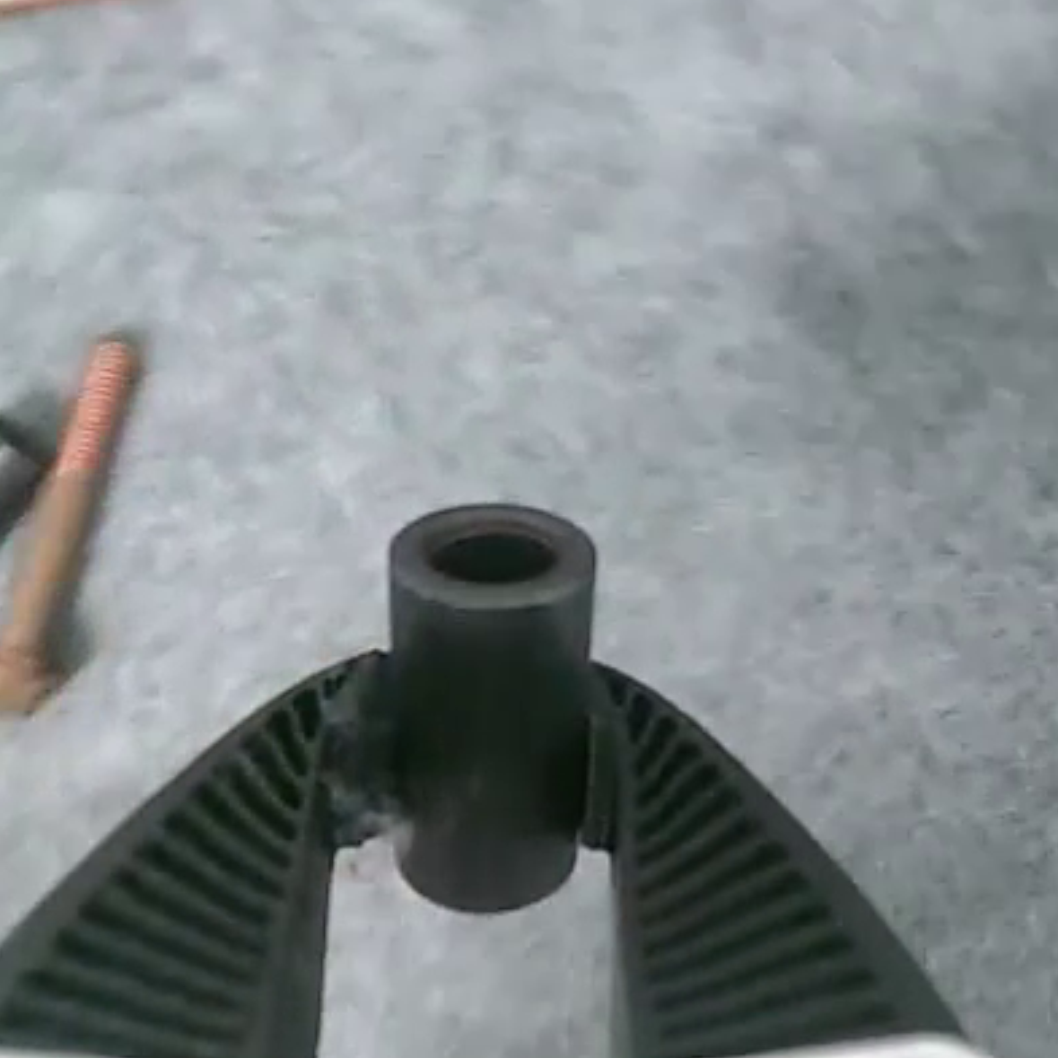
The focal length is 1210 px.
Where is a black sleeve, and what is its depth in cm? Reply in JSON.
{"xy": [491, 633], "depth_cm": 10.9}
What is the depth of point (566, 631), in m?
0.113
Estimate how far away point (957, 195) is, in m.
0.223
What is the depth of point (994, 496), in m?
0.222
